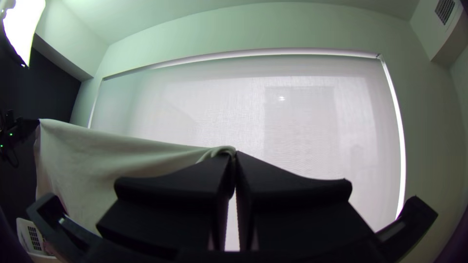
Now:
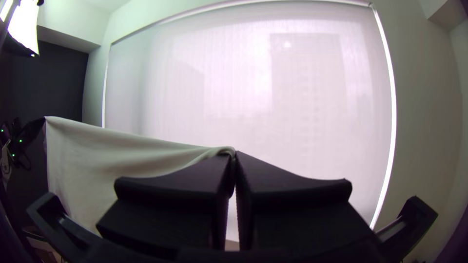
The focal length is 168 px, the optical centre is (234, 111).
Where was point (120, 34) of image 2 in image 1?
[114, 71]
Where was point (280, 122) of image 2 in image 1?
hidden
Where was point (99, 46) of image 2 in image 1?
[91, 78]
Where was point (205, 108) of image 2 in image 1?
hidden
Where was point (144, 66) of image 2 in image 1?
[132, 113]
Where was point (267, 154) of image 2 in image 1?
hidden
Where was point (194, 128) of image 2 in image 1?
hidden
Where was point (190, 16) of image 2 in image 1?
[188, 64]
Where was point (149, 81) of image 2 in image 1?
[135, 131]
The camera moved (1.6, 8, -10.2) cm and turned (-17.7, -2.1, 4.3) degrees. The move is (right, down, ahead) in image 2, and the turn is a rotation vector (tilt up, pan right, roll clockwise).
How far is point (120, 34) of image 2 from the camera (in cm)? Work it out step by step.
In image 1: (114, 71)
Lens distortion: too large to triangulate
Depth ~ 96.9 cm
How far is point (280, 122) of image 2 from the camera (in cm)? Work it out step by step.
In image 1: hidden, so can't triangulate
Depth ~ 68.7 cm
